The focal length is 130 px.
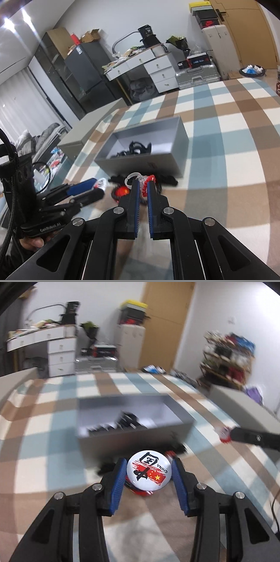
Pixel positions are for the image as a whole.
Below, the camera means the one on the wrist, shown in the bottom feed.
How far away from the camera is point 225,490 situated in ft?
0.563

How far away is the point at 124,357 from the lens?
1493 millimetres

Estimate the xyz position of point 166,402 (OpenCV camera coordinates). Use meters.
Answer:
(0.057, -0.043, 0.282)

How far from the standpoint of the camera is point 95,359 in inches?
48.88

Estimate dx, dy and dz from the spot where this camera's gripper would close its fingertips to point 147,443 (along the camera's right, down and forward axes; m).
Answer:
(0.002, -0.011, 0.064)

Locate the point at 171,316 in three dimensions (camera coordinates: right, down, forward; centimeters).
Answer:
(49.7, -185.5, 173.8)

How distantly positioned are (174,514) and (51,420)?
0.289 metres

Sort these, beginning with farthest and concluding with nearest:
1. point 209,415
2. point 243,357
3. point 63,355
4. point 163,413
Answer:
1. point 63,355
2. point 243,357
3. point 209,415
4. point 163,413

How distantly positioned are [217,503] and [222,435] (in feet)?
0.359

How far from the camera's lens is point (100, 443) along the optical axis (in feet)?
0.510

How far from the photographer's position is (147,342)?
1953 millimetres

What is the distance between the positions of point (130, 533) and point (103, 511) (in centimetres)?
9.4

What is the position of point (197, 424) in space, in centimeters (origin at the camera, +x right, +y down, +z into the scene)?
(15.0, 0.5, 32.1)

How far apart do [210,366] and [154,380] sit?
1.316 meters

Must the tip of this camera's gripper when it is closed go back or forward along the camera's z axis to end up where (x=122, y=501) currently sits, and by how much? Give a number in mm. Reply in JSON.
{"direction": "forward", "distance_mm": 20}

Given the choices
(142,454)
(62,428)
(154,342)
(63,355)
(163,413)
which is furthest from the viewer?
(154,342)

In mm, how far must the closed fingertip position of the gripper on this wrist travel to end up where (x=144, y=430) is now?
55

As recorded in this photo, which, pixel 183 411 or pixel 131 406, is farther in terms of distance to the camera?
pixel 131 406

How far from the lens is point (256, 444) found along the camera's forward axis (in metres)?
0.112

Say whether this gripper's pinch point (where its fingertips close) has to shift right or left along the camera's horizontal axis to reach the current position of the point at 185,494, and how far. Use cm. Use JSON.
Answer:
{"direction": "right", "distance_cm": 1.9}

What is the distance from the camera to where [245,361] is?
3.211 ft

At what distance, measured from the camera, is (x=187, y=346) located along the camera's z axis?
6.737 feet

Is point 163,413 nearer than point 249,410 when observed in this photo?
Yes

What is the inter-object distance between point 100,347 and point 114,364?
0.829ft

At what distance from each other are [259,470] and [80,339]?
86.57 inches

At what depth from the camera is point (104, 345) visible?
124.0cm
